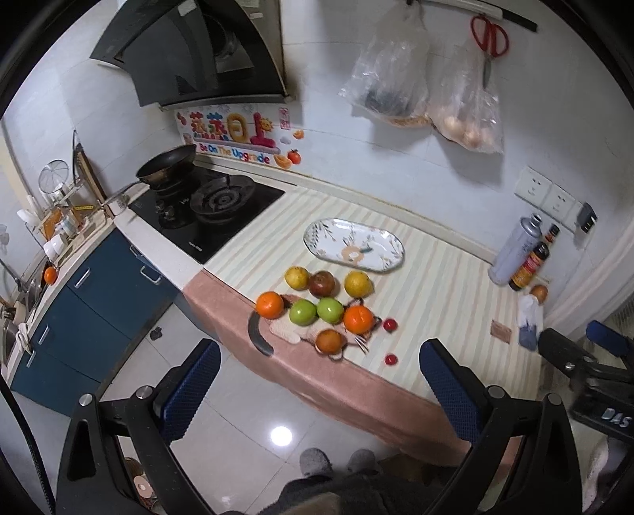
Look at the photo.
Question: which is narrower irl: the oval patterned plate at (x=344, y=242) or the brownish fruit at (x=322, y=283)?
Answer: the brownish fruit

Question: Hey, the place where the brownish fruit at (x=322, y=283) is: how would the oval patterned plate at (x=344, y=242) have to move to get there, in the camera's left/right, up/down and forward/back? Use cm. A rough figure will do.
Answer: 7 cm left, 11 cm down and 14 cm back

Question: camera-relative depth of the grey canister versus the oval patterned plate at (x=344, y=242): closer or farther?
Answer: closer

